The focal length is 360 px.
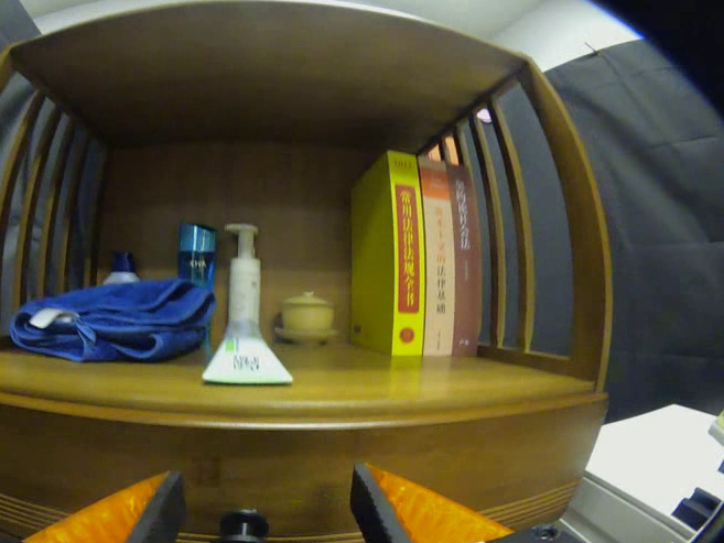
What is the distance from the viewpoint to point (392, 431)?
17.2 centimetres

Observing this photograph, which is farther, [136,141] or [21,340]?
[136,141]

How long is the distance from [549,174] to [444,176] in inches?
41.11

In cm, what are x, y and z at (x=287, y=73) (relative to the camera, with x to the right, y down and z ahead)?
(-6.9, -29.0, 38.3)

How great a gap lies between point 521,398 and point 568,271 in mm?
1140

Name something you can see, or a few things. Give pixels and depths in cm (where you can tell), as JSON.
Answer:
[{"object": "white table", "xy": [666, 454]}, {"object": "blue bottle", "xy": [196, 252], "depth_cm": 44.7}, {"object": "small lidded cup", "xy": [306, 315], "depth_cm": 46.0}, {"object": "white pump bottle", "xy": [244, 275], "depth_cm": 47.4}, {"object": "folded blue towel", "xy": [112, 321], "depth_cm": 24.1}, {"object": "white-and-green tube", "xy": [244, 357], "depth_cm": 23.8}]

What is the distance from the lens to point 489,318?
1.423 feet

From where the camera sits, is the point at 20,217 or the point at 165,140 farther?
the point at 165,140

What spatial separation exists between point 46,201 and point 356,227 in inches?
17.44

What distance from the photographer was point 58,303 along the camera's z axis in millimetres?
245

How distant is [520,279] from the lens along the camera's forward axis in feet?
1.224

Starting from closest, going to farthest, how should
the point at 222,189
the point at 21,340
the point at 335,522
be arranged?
the point at 335,522 < the point at 21,340 < the point at 222,189

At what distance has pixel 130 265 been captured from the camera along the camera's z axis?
0.444m

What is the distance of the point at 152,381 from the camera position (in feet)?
0.617

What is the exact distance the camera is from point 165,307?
29.7 cm

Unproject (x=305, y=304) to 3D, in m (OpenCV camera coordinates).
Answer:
(-0.072, 0.048, 0.459)

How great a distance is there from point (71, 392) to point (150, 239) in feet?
1.358

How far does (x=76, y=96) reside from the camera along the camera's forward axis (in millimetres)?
316
